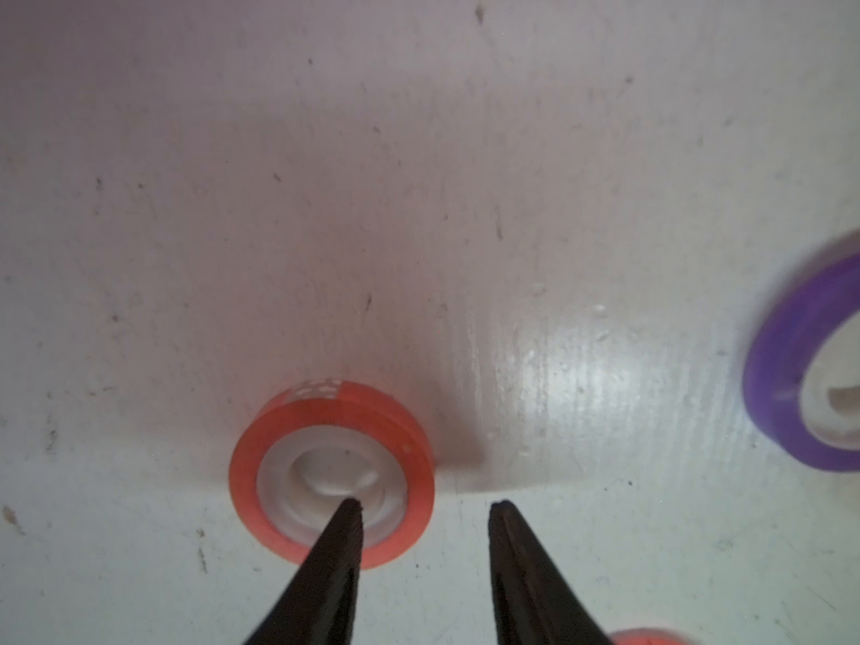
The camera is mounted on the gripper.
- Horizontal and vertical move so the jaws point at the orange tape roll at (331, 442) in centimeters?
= left: 2.4; up: 1.7
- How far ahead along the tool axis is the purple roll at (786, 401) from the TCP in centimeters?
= 0.6
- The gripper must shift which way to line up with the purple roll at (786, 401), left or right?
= right
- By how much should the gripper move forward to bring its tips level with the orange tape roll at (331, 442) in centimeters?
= 1.0
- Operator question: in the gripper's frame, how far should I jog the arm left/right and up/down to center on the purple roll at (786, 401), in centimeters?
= right: 8.7; up: 3.2
